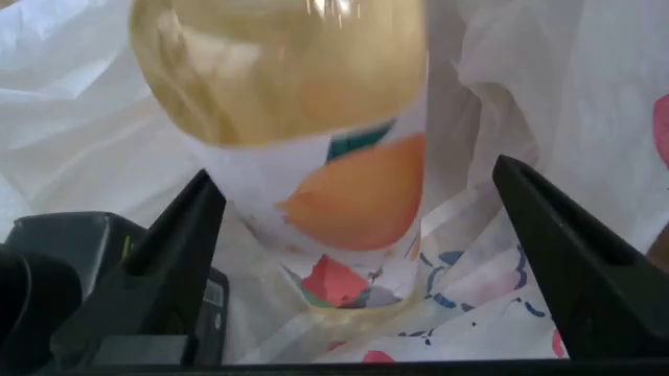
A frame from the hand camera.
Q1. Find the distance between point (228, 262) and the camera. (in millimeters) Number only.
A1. 181

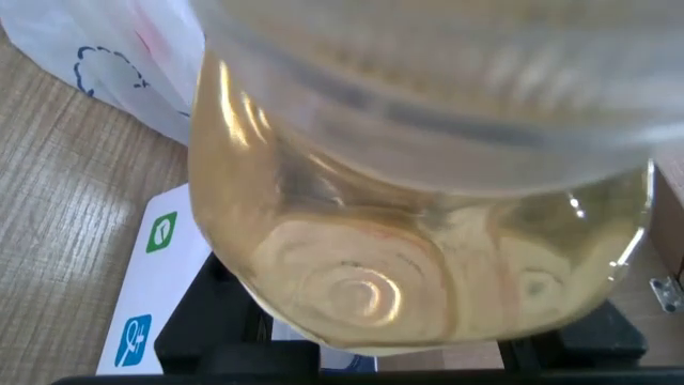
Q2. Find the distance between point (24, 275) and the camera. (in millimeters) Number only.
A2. 118

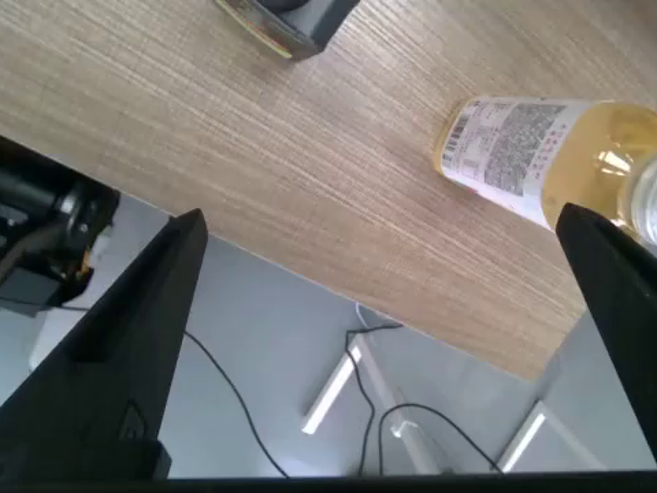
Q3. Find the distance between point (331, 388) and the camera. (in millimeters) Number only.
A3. 1217

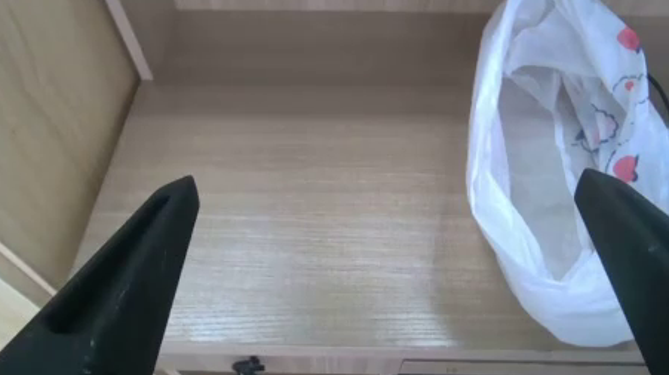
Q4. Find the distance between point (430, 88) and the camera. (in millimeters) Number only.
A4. 597

